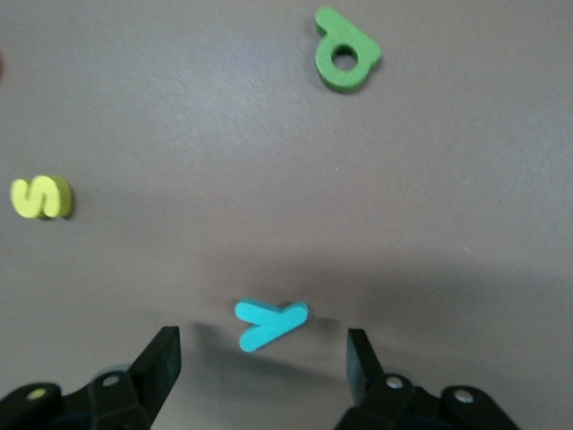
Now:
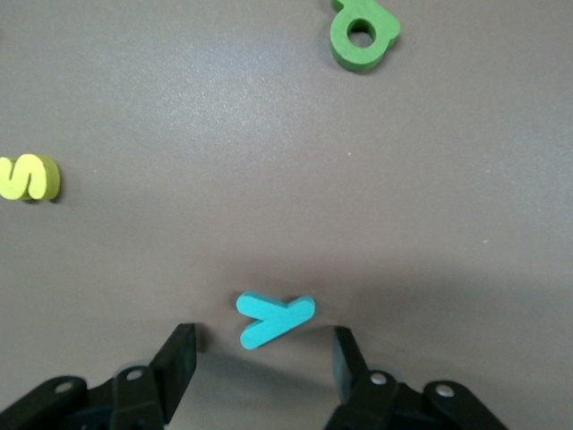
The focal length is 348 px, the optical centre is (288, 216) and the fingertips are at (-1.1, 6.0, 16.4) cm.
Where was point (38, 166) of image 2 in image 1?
[51, 187]
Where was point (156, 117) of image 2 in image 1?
[157, 139]
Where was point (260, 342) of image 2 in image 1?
[258, 345]
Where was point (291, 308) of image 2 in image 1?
[286, 313]
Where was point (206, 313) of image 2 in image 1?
[207, 316]
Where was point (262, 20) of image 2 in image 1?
[253, 45]
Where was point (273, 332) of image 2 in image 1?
[270, 335]
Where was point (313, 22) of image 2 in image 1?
[300, 47]
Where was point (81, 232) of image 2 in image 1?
[92, 246]
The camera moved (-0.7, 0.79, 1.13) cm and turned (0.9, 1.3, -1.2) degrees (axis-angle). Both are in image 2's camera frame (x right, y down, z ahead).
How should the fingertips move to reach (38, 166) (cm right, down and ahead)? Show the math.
Same point in image 1: (51, 187)
Lens distortion: small
With the camera's turn undone = (51, 187) rotated by (-0.9, -1.3, 1.2) degrees = (40, 187)
Parallax in y = 187 - 166 = 21 px
Pixels from centre = 187 - 216 = -29 px
Depth = (focal length * move down - pixels from centre * move ahead) / parallax = (348 * 0.79 - (-29) * 1.13) / 21 = (274.92 - (-32.77)) / 21 = 307.69 / 21 = 14.7 cm
Right of the camera ~ -10.7 cm
Down from the camera ~ -2.2 cm
From the fingertips = (right, down, depth) - fingertips = (-10.7, -2.2, 14.7) - (-1.1, 6.0, 16.4) = (-9.6, -8.2, -1.7) cm
Would closing now pinch that exact spot? no
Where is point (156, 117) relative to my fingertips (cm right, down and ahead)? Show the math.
Same point in image 1: (157, 139)
Lens distortion: small
With the camera's turn undone = (157, 139) rotated by (-0.9, -1.3, 1.2) degrees = (150, 141)
Parallax in y = 141 - 117 = 24 px
Pixels from centre = 141 - 216 = -75 px
Depth = (focal length * move down - pixels from centre * move ahead) / parallax = (348 * 0.79 - (-75) * 1.13) / 24 = (274.92 - (-84.75)) / 24 = 359.67 / 24 = 15.0 cm
Right of the camera = (x - centre x) * depth / focal length = (156 - 288) * 15.0 / 348 = -5.7 cm
Down from the camera = (y - centre y) * depth / focal length = (117 - 216) * 15.0 / 348 = -4.3 cm
From the fingertips = (right, down, depth) - fingertips = (-5.7, -4.3, 15.0) - (-1.1, 6.0, 16.4) = (-4.6, -10.3, -1.4) cm
Would closing now pinch that exact spot? no
